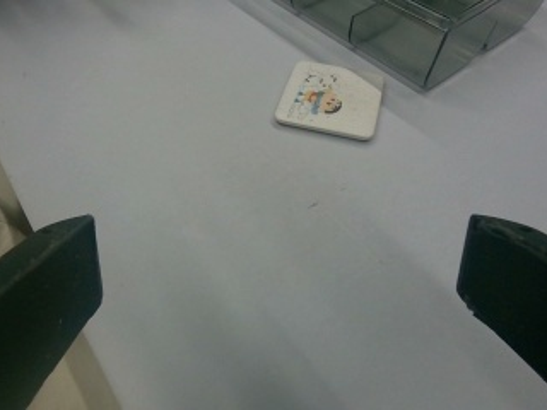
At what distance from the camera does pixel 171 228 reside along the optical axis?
182 mm

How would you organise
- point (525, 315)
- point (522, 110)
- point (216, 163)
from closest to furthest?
point (525, 315)
point (216, 163)
point (522, 110)

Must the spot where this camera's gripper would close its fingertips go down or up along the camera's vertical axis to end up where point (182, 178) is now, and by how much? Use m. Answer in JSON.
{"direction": "up", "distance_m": 0.023}

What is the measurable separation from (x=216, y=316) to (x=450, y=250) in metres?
0.112

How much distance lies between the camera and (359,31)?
0.803ft

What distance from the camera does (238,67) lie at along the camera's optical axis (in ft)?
0.826

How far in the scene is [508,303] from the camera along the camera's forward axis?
0.272 feet

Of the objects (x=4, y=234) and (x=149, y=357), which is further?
(x=4, y=234)

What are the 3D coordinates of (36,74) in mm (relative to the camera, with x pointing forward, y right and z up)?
(246, -166, 92)

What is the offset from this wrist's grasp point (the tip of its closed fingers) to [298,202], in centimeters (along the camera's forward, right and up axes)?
(8.0, 1.2, 1.0)

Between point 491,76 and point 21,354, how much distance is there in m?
0.283

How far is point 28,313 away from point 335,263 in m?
0.134

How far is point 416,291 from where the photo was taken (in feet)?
0.552

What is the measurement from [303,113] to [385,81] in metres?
0.064

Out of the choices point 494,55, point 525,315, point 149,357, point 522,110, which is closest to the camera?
point 525,315

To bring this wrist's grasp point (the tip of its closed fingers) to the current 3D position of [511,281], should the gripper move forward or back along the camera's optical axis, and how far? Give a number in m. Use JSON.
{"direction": "back", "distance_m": 0.031}

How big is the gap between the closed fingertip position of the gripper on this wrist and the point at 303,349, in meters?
0.066

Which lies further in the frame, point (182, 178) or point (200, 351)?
point (182, 178)

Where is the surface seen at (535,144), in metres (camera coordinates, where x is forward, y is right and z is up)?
(0.216, 0.145, 0.034)

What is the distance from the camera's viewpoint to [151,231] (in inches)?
7.13

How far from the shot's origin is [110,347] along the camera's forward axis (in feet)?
0.494

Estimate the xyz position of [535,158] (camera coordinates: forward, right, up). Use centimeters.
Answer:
(21.1, 14.1, 2.5)

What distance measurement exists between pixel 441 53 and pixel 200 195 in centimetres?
15.3

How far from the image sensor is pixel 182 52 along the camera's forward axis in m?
0.260

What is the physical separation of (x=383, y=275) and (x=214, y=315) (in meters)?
0.078

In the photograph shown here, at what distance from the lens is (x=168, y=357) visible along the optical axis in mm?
149

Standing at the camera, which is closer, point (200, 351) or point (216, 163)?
point (200, 351)
